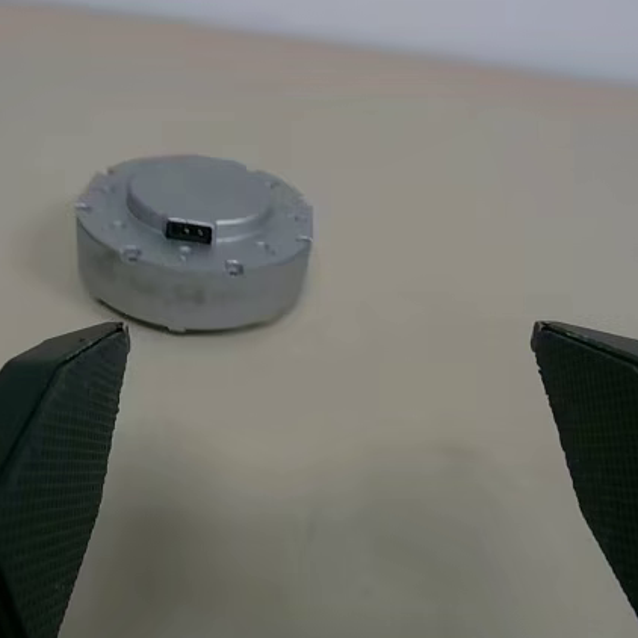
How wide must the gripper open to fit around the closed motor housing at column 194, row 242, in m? 0.078 m
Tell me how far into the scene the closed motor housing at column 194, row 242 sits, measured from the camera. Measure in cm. 19.2 cm
